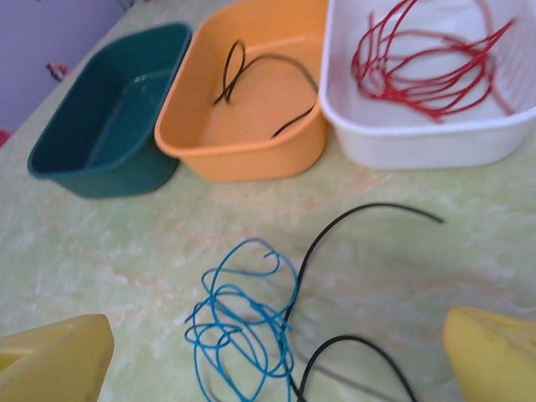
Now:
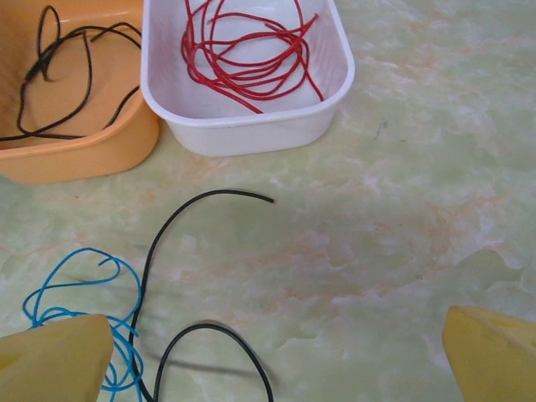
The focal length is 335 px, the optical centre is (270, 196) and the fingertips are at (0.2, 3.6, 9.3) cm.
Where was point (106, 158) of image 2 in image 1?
[277, 162]
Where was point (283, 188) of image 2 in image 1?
[455, 209]
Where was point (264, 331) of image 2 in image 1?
[422, 361]
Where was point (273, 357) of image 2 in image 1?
[431, 393]
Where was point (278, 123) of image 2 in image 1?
[461, 135]
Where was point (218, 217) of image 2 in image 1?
[378, 230]
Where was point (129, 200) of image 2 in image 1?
[291, 204]
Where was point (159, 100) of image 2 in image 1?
[334, 110]
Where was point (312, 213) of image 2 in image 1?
[491, 240]
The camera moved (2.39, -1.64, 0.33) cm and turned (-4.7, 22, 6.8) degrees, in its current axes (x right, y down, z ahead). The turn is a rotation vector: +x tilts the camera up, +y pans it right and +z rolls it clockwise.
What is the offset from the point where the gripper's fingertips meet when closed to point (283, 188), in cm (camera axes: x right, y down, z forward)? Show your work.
In image 1: (455, 209)
Lens distortion: small
With the camera's turn undone = (455, 209) rotated by (4.7, -22, -6.8) degrees = (310, 169)
Shift in x = 310 - 283 = 27 px
Pixels from centre = 310 - 270 = 40 px
Depth = (focal length * move right - pixels from centre * move ahead) / shift = (335 * 2.39 - 40 * 0.33) / 27 = (800.65 - 13.2) / 27 = 787.45 / 27 = 29.2 cm
Right of the camera = (x - centre x) * depth / focal length = (283 - 270) * 29.2 / 335 = 1.1 cm
Down from the camera = (y - centre y) * depth / focal length = (188 - 196) * 29.2 / 335 = -0.7 cm
Offset = (right, down, depth) - fingertips = (1.1, -0.7, 29.2) - (0.2, 3.6, 9.3) = (0.9, -4.3, 19.9) cm
Between the fingers? no
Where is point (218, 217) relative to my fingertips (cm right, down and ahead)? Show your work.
In image 1: (378, 230)
Lens distortion: small
With the camera's turn undone = (378, 230) rotated by (4.7, -22, -6.8) degrees = (247, 196)
Shift in x = 247 - 218 = 29 px
Pixels from centre = 247 - 270 = -23 px
Depth = (focal length * move right - pixels from centre * move ahead) / shift = (335 * 2.39 - (-23) * 0.33) / 29 = (800.65 - (-7.59)) / 29 = 808.24 / 29 = 27.9 cm
Right of the camera = (x - centre x) * depth / focal length = (218 - 270) * 27.9 / 335 = -4.3 cm
Down from the camera = (y - centre y) * depth / focal length = (217 - 196) * 27.9 / 335 = 1.7 cm
Offset = (right, down, depth) - fingertips = (-4.3, 1.7, 27.9) - (0.2, 3.6, 9.3) = (-4.5, -1.9, 18.6) cm
Between the fingers? no
